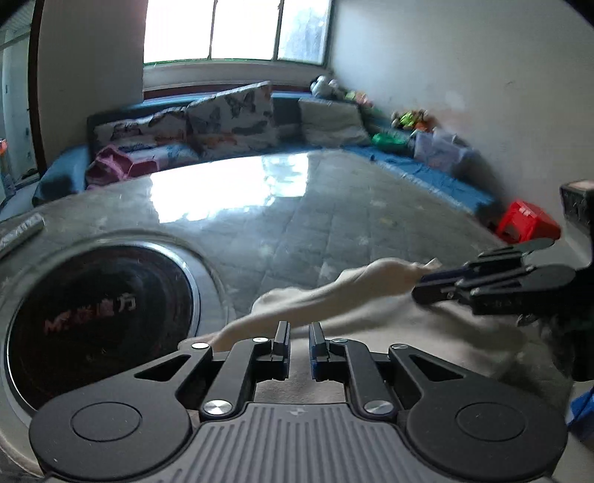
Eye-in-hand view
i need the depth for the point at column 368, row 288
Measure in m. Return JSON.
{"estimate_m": 0.25}

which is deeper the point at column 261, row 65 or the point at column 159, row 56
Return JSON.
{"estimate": "point at column 261, row 65"}

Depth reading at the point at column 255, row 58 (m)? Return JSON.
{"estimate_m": 2.32}

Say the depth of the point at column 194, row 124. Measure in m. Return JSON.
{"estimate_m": 1.57}

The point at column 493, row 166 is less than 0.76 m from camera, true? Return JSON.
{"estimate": false}

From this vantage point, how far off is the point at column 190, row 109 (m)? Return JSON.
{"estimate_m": 1.51}

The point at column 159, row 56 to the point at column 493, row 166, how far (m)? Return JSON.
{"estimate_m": 3.06}

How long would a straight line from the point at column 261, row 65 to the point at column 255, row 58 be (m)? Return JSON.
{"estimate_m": 0.19}

